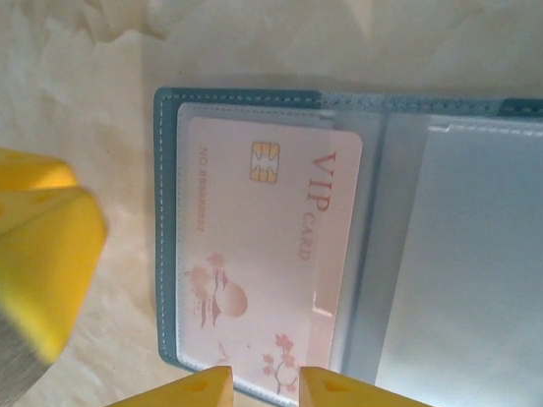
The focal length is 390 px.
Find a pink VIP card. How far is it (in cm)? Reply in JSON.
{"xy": [270, 237], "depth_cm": 12.6}
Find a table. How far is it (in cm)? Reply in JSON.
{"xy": [69, 80], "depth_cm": 15.6}
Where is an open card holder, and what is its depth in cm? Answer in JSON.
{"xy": [167, 237], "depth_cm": 14.8}
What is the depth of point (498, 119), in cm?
9.0
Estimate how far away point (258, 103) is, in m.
0.119
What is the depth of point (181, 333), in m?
0.155
